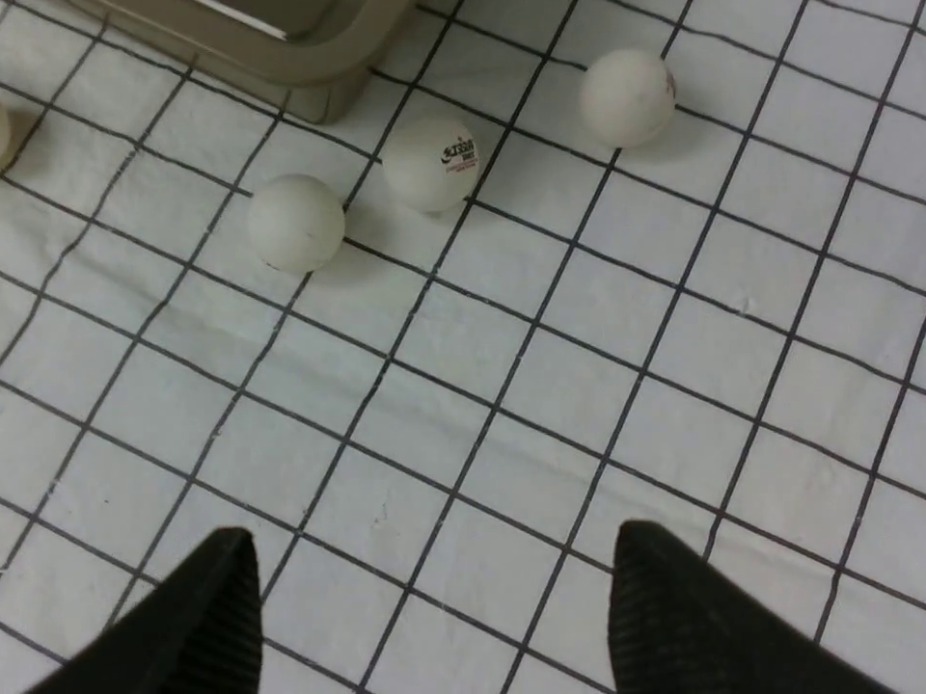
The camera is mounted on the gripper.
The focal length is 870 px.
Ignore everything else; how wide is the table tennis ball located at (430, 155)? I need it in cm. 3.8 cm.
